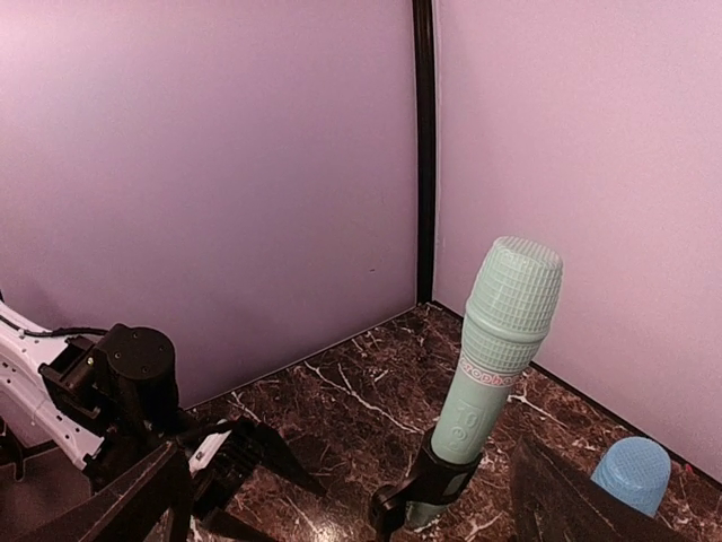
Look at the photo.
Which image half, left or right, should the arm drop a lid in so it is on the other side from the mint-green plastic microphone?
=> Left
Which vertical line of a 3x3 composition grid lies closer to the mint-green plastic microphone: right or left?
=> Right
